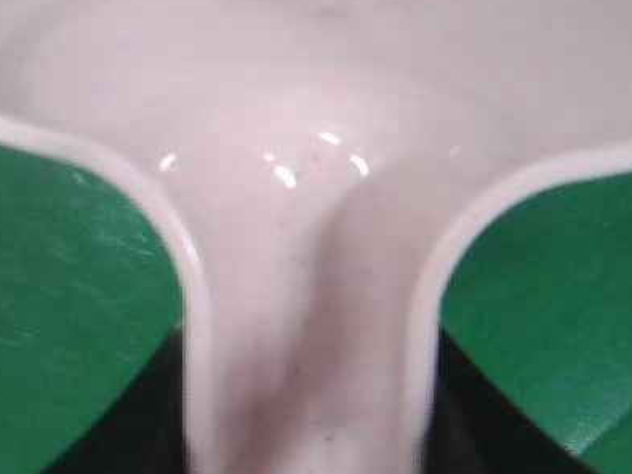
Of the spot at <343, 114> and the spot at <96, 437>, which sits deeper in the scene?

spot at <343, 114>

In this photo, does the spot at <204, 34> lie less than 28cm from the point the shot was taken from? Reply YES or NO.

YES

Is it more than 20cm from the camera to the spot at <376, 234>? Reply YES or NO.

NO

Need depth of the spot at <194, 289> from the camera. Measure in cm. Leave out the unit.

10.5

what is distance of the spot at <500, 250> to the camera
Measure in cm. Leave out the unit.

19.5

Is the spot at <36, 220> nearer than 13cm to the camera or not? Reply YES or NO.

NO

If I drew a straight line from the spot at <194, 289> to the spot at <343, 114>, how long would it be in cm? Leave out the unit.

4.6

